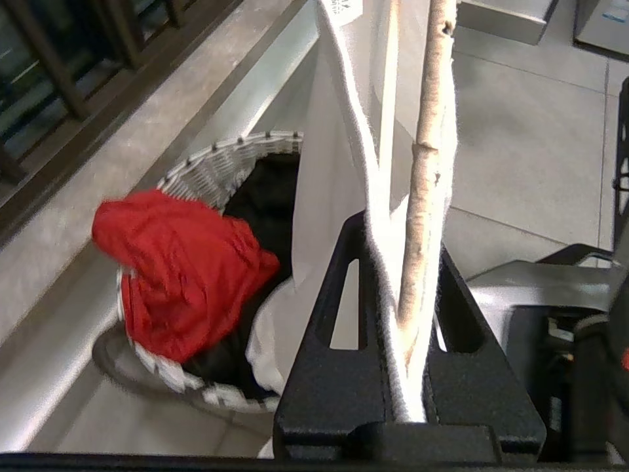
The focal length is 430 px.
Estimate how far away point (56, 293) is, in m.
0.56
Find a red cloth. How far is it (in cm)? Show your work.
Position in the image: (198, 259)
Endpoints: (97, 211), (238, 317)
Size in pixels = √((238 - 97)² + (317 - 211)²) = 176 px
Actual size ≈ 20.3 cm
Depth = focal length · actual size / size in pixels = 430 · 20.3 / 176 = 49.6 cm
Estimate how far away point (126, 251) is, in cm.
48.1
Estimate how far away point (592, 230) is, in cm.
100.3
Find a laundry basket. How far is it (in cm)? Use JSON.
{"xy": [206, 177], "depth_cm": 62.9}
